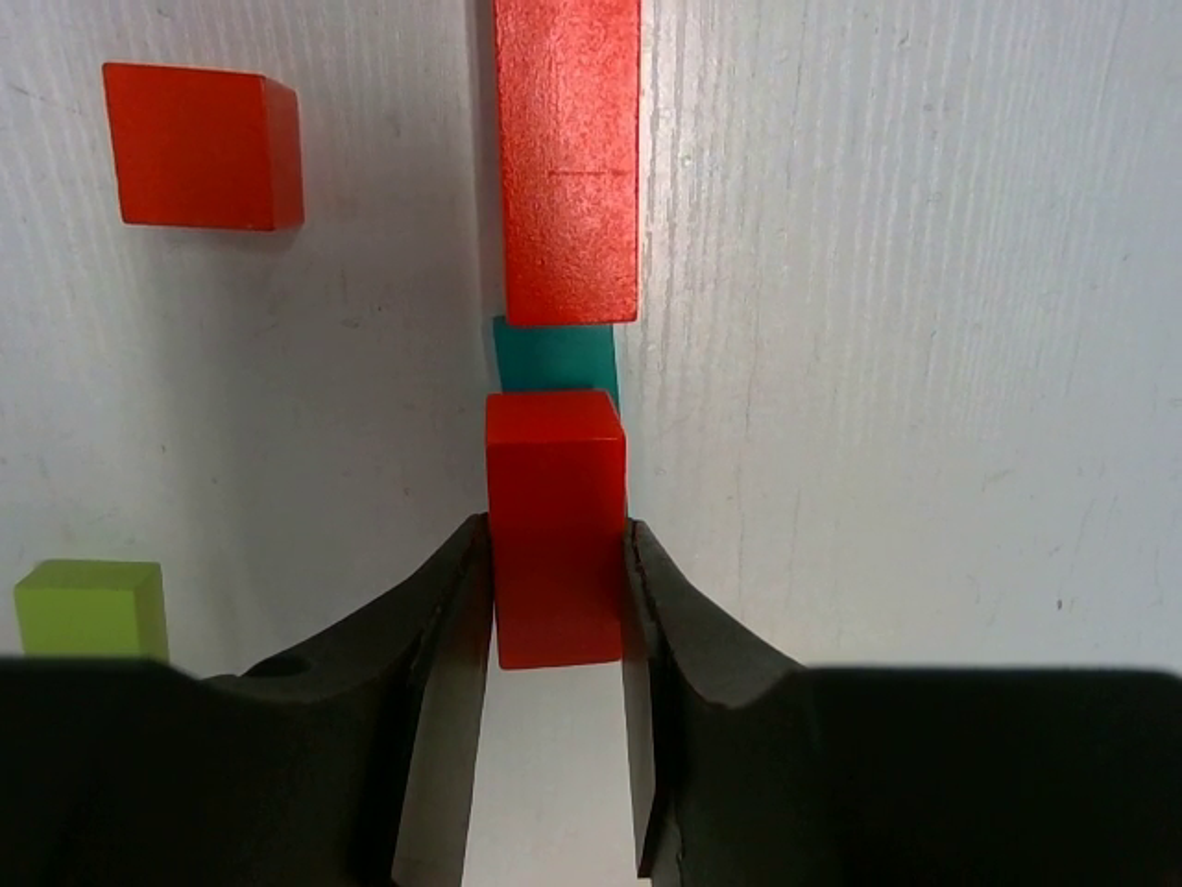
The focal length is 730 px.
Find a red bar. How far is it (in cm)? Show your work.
Location: (567, 54)
Edges: (503, 162), (638, 162)
Apparent size = 638 − 503 = 135 px
Real size ≈ 2.4 cm
Distance from the camera = focal length × real size ÷ apparent size = 730 × 2.4 ÷ 135 = 13.0 cm
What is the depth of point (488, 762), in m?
0.205
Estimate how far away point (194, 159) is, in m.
0.120
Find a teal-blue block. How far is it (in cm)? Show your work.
Location: (540, 359)
Edges: (498, 356), (616, 366)
Apparent size = √((616 − 498)² + (366 − 356)²) = 118 px
Real size ≈ 2.6 cm
Distance from the camera = focal length × real size ÷ apparent size = 730 × 2.6 ÷ 118 = 16.1 cm
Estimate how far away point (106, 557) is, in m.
0.168
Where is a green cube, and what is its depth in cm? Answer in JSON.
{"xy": [80, 608], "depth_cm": 16.1}
